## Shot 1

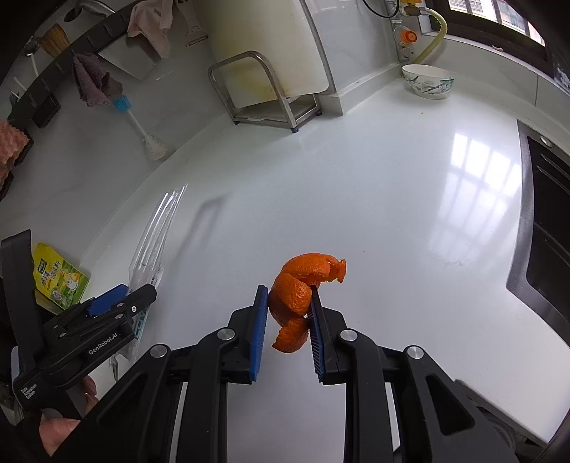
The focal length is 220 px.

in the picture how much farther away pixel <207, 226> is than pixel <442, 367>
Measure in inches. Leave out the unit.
6.8
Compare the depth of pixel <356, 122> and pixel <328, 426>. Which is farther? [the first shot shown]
pixel <356, 122>
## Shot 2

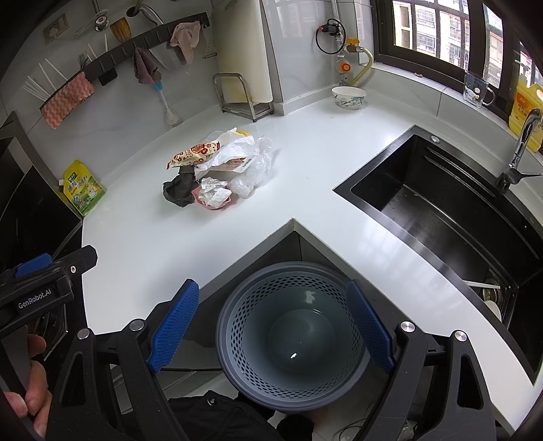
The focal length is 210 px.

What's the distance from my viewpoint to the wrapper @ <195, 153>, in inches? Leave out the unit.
15.8
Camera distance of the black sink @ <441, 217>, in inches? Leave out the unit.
19.8
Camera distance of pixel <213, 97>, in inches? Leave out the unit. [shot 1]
16.3
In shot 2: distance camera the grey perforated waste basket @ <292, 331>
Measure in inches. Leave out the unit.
19.8
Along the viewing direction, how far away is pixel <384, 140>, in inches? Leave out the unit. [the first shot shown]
10.7
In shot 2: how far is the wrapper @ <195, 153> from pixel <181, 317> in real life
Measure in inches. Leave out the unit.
15.6
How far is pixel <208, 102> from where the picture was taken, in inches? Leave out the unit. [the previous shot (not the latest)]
16.3
